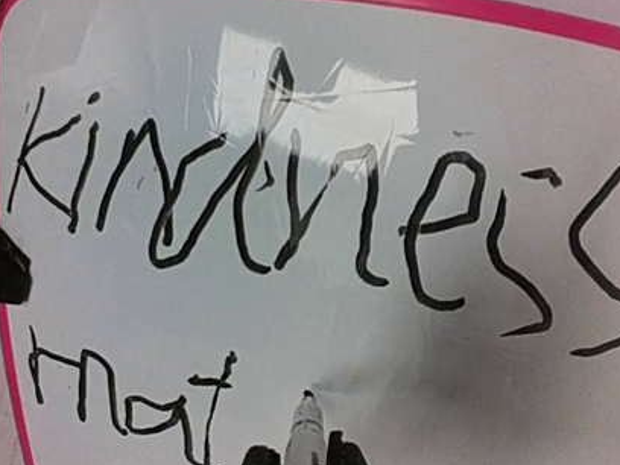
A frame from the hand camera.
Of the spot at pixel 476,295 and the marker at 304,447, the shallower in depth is the marker at 304,447.
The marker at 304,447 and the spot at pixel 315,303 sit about 6.4 centimeters from each other.
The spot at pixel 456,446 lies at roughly 15.4 centimeters from the camera.
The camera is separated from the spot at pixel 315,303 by 15.2 centimeters.
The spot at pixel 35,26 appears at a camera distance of 15.0 centimeters.
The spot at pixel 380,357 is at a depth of 15.1 centimeters.
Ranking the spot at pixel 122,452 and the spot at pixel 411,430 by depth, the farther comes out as the spot at pixel 122,452.
